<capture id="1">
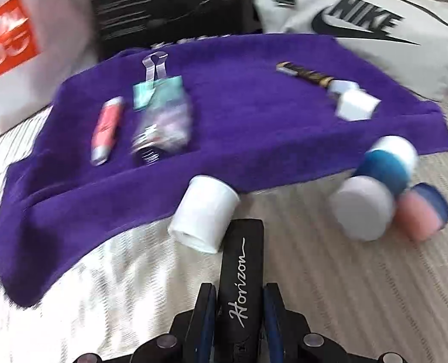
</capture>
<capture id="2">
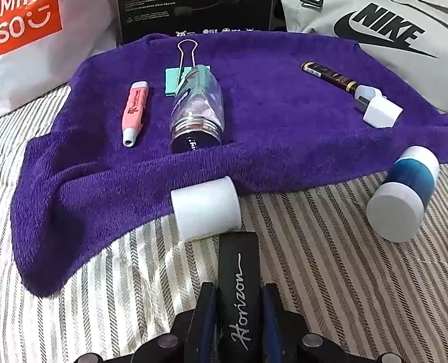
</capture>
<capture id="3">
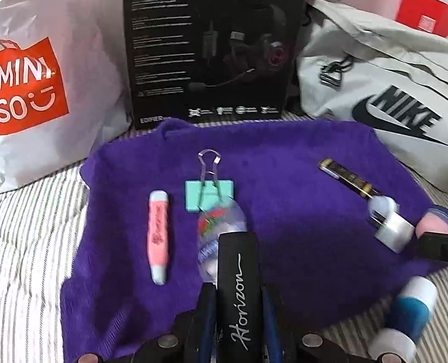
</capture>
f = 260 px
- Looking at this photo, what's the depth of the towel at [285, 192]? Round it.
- The z-distance from the camera to the towel at [285, 192] is 26 centimetres.
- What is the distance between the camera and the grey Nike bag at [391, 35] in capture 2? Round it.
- The distance between the lens and the grey Nike bag at [391, 35] in capture 2 is 26 centimetres.
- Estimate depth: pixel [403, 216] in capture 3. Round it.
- The distance between the camera and pixel [403, 216] in capture 3 comes out to 25 centimetres.
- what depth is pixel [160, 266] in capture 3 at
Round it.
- The picture puts pixel [160, 266] in capture 3 at a depth of 18 centimetres.
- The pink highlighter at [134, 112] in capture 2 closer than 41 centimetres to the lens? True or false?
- true
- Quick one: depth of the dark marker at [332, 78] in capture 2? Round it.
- Along the camera's viewing axis, the dark marker at [332, 78] in capture 2 is 26 centimetres out.
